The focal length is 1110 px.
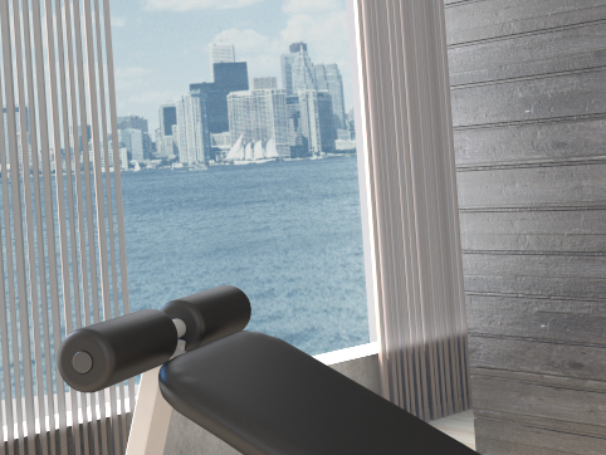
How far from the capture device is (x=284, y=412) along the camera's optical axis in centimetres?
151

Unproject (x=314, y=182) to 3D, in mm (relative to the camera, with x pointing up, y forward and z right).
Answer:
(1312, 32847, 356)

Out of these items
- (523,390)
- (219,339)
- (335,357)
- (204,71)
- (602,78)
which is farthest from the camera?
(204,71)

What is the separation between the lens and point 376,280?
150 inches

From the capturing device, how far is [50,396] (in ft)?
10.2

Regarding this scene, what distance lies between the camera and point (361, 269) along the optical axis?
3315 centimetres

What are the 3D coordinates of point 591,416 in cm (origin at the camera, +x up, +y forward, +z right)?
(-53, 307, 80)

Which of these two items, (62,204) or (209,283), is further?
(209,283)

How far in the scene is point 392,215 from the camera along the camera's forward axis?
12.7 feet

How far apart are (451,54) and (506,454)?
47.7 inches

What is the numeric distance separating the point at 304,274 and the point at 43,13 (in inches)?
409

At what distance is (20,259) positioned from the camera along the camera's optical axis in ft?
9.96

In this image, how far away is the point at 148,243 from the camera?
32.3 metres

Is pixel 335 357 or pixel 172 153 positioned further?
pixel 172 153

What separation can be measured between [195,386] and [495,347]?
199 cm

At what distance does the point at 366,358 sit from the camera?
388 cm

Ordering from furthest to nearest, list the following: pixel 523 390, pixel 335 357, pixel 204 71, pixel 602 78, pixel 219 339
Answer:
pixel 204 71
pixel 335 357
pixel 523 390
pixel 602 78
pixel 219 339

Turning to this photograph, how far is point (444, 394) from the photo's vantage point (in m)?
4.00

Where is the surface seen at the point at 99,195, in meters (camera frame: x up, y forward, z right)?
(0.09, 3.18, -0.56)

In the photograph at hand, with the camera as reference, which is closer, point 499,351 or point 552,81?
point 552,81

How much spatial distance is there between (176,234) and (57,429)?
29319 millimetres

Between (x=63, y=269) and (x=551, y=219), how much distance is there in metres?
1.35

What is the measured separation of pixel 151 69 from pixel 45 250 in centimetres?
578
